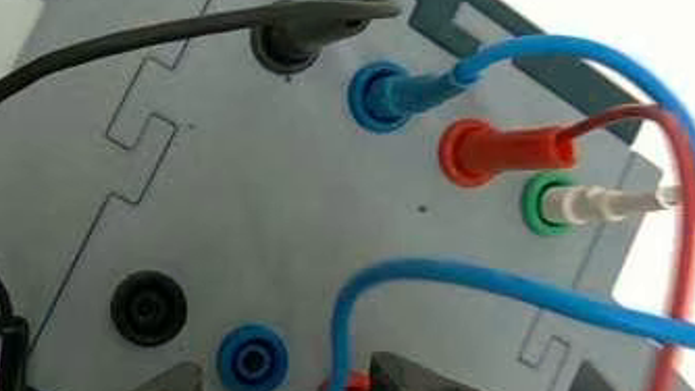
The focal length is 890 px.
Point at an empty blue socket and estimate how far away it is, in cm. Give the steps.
Pixel: (252, 352)
Edges: (217, 360), (288, 360)
Span in pixels = 288 - 217 = 71 px
True span ≈ 1.4 cm
Distance from the camera = focal length · true span / span in pixels = 890 · 1.4 / 71 = 17.5 cm
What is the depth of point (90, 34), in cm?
15.8
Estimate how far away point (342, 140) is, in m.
0.174
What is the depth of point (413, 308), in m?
0.181
